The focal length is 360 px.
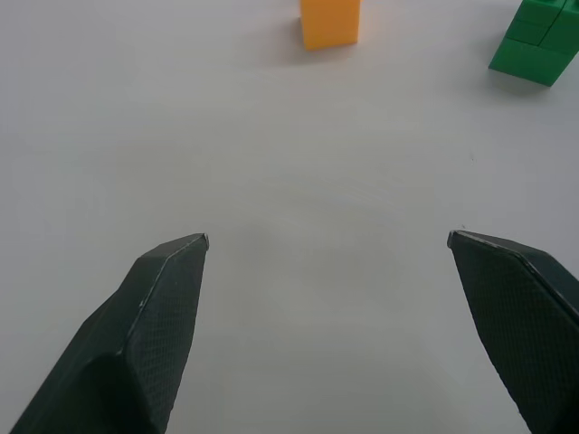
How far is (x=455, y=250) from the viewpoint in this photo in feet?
0.324

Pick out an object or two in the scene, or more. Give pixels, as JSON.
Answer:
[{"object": "orange-yellow cube", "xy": [329, 23]}]

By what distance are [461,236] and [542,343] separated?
0.035 m

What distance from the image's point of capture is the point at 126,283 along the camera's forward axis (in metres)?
0.067

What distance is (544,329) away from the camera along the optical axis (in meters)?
0.064

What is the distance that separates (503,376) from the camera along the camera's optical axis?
0.250 ft

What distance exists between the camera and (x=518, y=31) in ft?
0.595

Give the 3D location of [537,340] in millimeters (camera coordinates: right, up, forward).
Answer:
(46, -23, 66)

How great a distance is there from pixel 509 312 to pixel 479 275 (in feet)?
0.045

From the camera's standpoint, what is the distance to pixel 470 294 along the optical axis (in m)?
0.091

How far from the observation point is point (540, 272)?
0.220 feet

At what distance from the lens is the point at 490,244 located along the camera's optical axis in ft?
0.268

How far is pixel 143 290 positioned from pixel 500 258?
0.240ft

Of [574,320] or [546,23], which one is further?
[546,23]

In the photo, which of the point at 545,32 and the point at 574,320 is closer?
the point at 574,320

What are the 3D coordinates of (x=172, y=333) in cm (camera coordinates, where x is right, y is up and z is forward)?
(-2.4, -2.3, 7.2)

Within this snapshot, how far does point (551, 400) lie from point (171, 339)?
71 mm

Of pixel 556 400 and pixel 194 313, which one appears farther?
pixel 194 313
